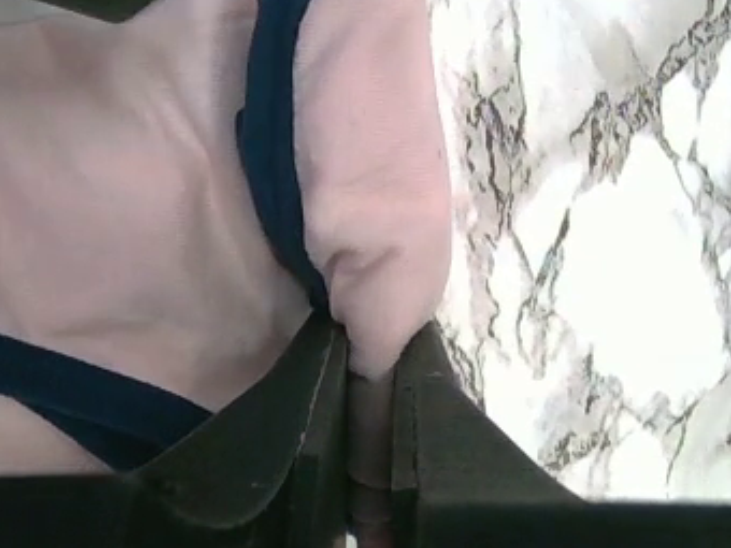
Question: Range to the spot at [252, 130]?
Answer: Its depth is about 13.2 cm.

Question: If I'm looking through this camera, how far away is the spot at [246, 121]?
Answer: Close to 13.2 cm.

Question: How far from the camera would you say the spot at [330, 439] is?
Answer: Somewhere near 9.0 cm.

